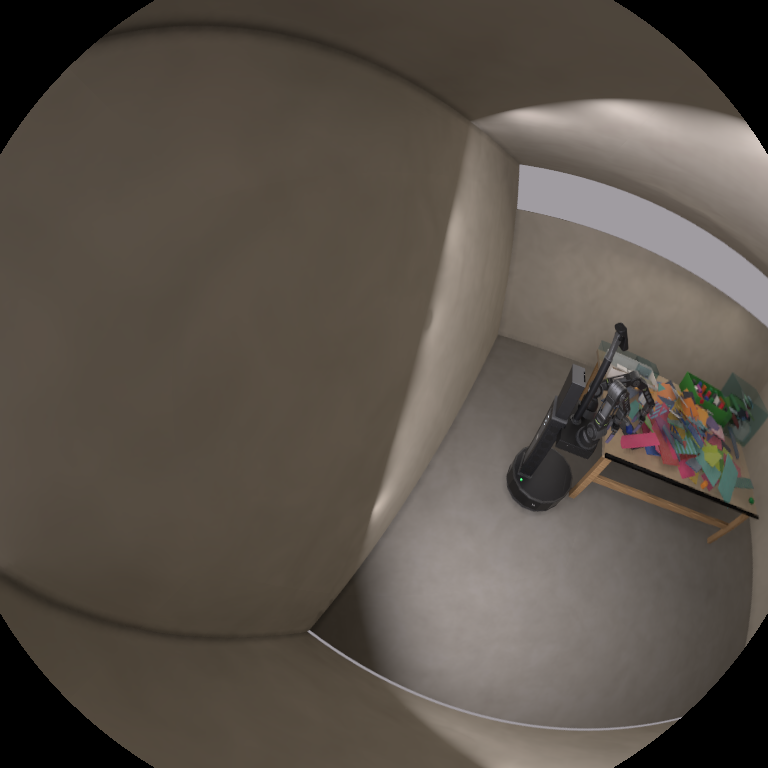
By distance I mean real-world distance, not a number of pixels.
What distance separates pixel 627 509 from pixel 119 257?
11.229 feet

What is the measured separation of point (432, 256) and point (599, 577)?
268.8 cm

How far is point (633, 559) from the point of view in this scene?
51.02 inches

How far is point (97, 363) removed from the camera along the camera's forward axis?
0.226 m

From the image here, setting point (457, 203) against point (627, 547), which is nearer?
point (457, 203)

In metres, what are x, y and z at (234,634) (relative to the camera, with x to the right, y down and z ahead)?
(-0.603, 1.011, 0.626)

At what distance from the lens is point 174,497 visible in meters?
0.393

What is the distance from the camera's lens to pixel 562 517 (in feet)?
5.932

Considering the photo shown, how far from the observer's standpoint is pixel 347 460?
0.988m

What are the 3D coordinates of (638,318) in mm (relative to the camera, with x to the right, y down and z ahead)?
(3421, -880, 2396)

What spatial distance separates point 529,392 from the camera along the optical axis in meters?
2.971

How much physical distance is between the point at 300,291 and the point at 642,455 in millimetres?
2451

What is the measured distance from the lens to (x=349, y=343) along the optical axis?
2.497ft

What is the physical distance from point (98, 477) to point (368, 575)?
1953 mm

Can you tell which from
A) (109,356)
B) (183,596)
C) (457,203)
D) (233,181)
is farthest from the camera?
(457,203)

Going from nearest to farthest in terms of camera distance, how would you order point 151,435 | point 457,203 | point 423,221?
point 151,435 < point 423,221 < point 457,203

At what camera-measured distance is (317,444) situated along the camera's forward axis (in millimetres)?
786

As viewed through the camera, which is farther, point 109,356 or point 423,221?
point 423,221

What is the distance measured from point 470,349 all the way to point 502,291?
4.693ft

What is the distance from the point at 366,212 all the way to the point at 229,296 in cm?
42.9

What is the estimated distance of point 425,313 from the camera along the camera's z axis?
116.3cm

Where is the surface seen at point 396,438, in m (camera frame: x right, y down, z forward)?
(0.065, 0.283, 1.378)

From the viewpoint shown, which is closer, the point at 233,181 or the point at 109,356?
the point at 109,356
